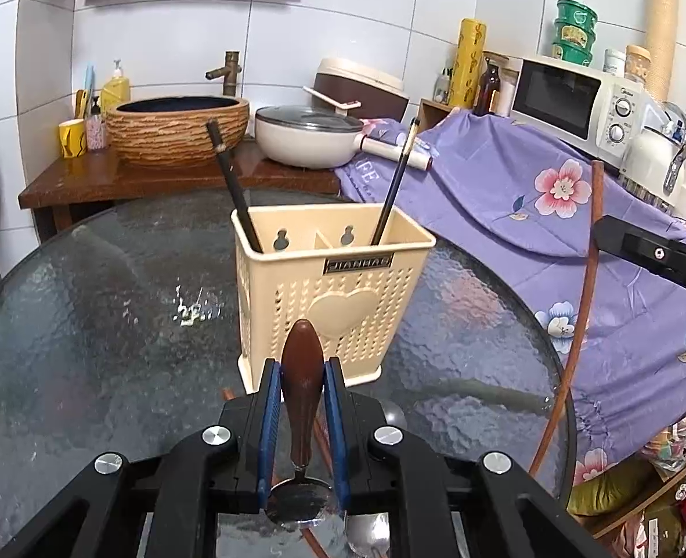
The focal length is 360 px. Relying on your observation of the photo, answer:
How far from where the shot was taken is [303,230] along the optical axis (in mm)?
287

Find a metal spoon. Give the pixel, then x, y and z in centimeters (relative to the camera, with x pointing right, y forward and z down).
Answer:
(372, 536), at (2.5, 19.4, 17.3)

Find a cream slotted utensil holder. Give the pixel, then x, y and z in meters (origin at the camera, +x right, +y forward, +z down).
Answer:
(334, 287), at (-0.006, 0.245, 0.006)

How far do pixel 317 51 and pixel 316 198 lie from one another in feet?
2.27

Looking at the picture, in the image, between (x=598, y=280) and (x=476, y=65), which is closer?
(x=598, y=280)

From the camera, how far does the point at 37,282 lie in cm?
34.9

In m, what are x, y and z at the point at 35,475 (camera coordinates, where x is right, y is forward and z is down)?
(-0.240, 0.170, 0.162)

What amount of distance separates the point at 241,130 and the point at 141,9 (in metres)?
0.60

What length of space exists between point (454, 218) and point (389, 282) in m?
0.64

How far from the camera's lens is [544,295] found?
71.2 centimetres

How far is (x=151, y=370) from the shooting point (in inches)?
11.70

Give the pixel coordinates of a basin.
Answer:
(177, 130)

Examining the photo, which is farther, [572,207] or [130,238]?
[572,207]

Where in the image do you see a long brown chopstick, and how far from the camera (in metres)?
[587,304], 0.162 metres

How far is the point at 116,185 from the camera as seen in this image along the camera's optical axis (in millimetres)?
645

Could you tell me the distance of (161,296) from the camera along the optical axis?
387 mm

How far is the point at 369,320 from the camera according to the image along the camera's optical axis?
0.939 ft

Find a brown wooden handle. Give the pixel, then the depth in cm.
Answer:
[302,385], 11.6 cm

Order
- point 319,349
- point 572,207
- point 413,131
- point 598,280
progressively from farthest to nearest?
point 572,207 → point 598,280 → point 413,131 → point 319,349

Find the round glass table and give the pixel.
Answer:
(85, 327)

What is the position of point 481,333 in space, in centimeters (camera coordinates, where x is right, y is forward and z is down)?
(18.4, 44.2, 7.0)

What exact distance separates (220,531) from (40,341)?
0.925ft

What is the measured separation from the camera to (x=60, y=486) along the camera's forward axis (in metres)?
0.17
